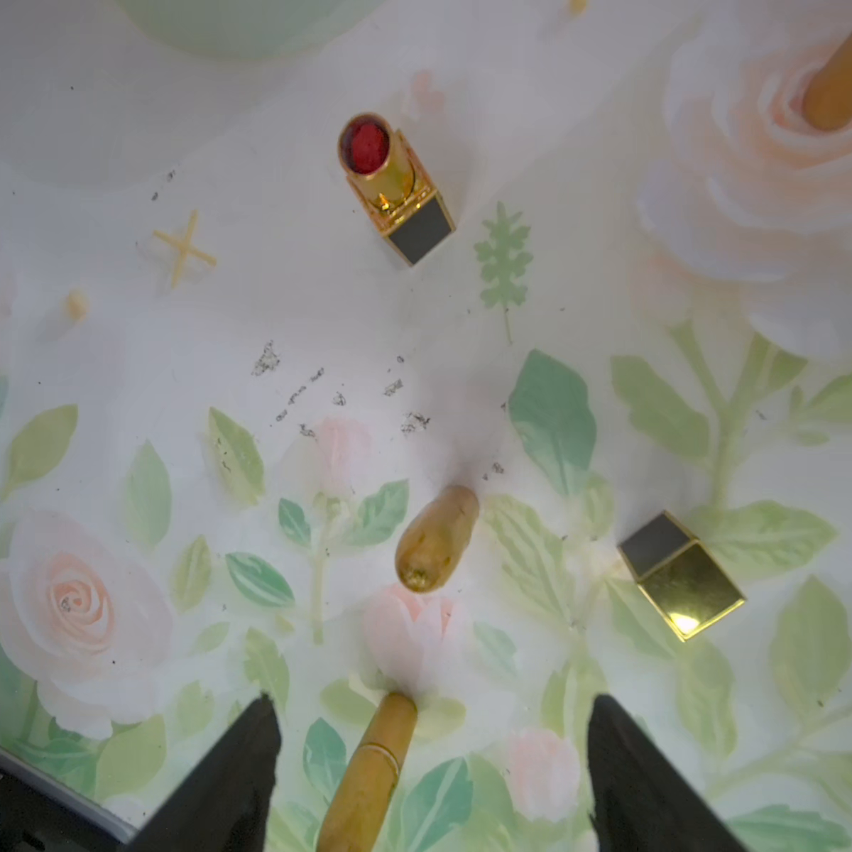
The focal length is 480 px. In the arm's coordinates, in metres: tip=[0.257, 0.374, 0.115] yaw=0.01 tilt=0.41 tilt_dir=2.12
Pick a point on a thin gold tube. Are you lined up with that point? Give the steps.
Thin gold tube: pixel (367, 766)
Where the gripper would land: (490, 548)
Offset right in the image ~ -0.039 m
Offset up in the image ~ -0.065 m
Image right, in the arm's axes = (cos(yaw), sin(yaw)) = (cos(0.01), sin(0.01)) = (1.000, 0.010)
Image up, in the arm's axes = (-sin(yaw), cos(yaw)) = (-0.010, 1.000)
Move = offset right * image right + offset up * image up = -0.039 * (1.000, 0.010) + (-0.065) * (-0.010, 1.000) = (-0.038, -0.065) m
Target = tip + move = (0.257, 0.374) + (-0.038, -0.065) = (0.219, 0.309) m
Length of the move = sqrt((-0.038)**2 + (-0.065)**2) = 0.075 m
Lined up (within 0.02 m)? 0.075 >= 0.02, so no
